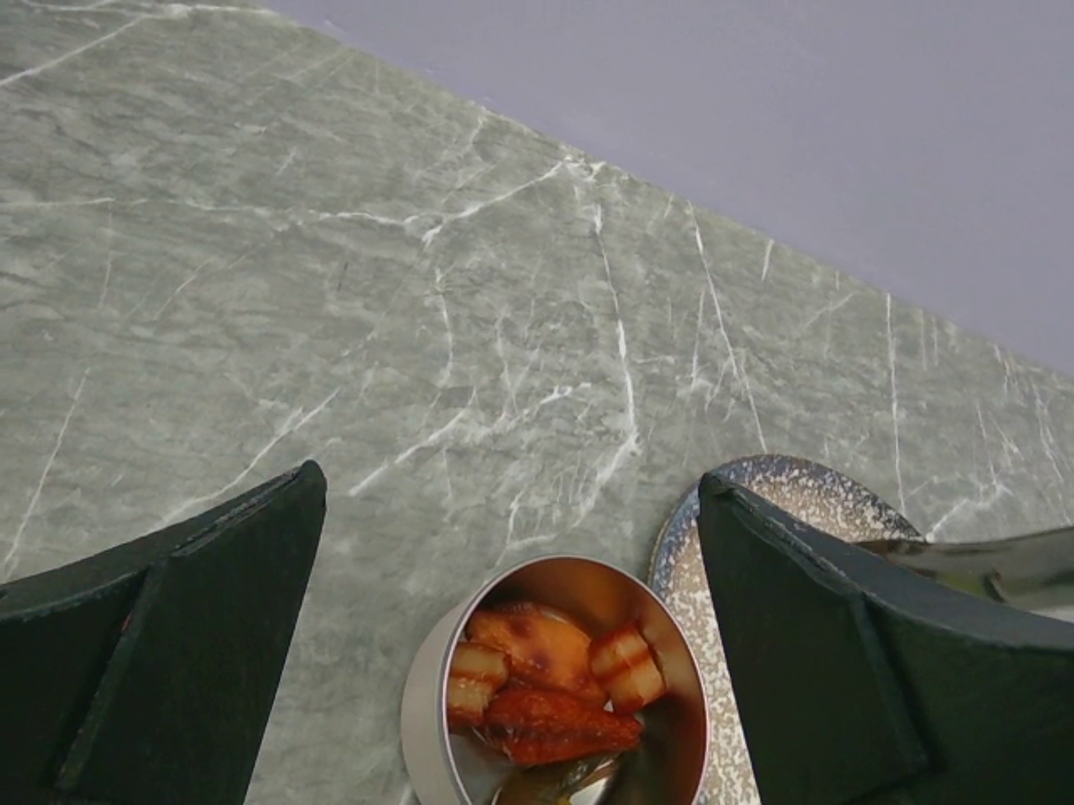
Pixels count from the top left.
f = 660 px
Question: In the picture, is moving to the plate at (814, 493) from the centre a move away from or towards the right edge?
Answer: Towards.

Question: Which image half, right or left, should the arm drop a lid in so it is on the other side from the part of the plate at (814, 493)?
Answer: Left.

